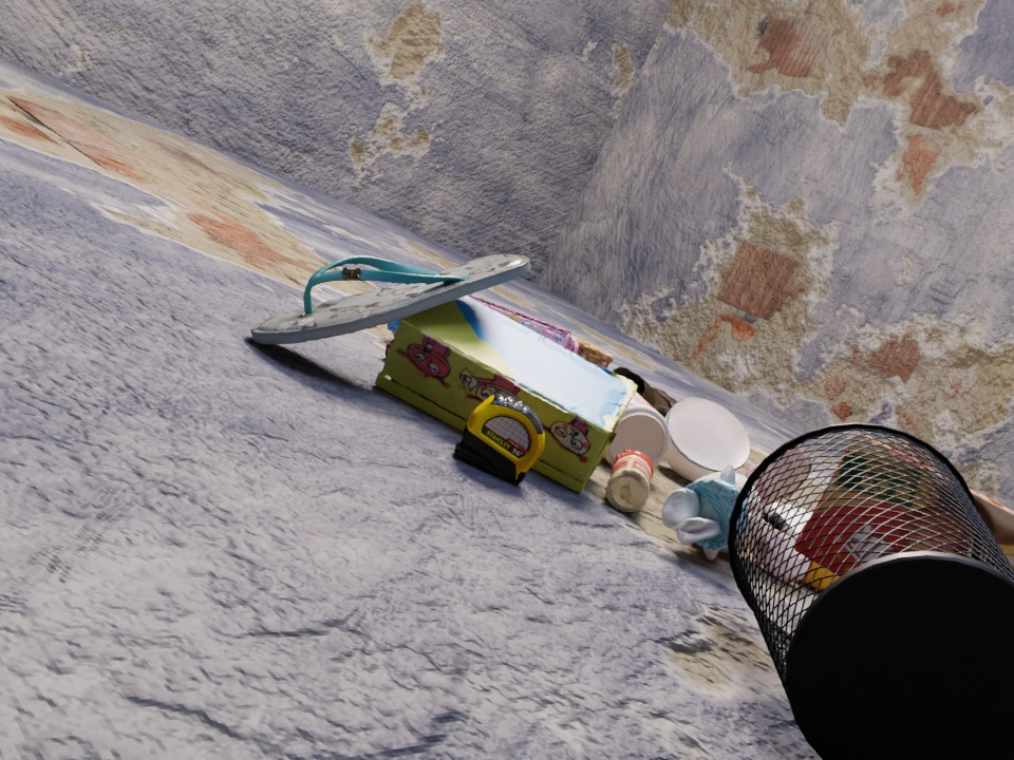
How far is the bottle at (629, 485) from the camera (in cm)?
93.2
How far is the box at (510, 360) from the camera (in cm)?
92.0
